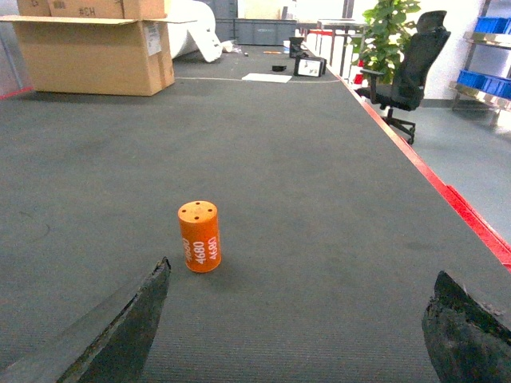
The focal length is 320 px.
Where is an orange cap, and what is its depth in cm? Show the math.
Pixel: (200, 236)
Opposite edges: (196, 200), (203, 272)
Apparent span = √((203 - 196)² + (272 - 200)²) = 72 px
Physical span ≈ 9.0 cm
Depth = focal length × physical span / apparent span = 320 × 9.0 / 72 = 40.0 cm
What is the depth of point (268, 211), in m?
0.530
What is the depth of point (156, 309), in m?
0.093
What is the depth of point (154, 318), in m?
0.092
